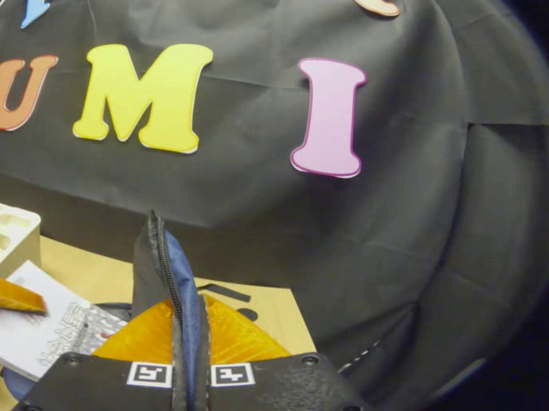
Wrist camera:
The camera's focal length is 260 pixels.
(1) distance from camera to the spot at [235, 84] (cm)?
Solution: The camera is 53.1 cm from the spot at [235, 84].
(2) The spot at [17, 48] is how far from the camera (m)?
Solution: Roughly 0.360 m.
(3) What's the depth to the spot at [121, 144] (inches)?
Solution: The camera is 20.7 in from the spot at [121, 144].
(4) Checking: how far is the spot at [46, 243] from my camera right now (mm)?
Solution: I'd say 520 mm.
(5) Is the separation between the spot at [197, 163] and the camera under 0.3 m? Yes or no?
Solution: No.
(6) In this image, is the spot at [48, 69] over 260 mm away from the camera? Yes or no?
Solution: Yes.
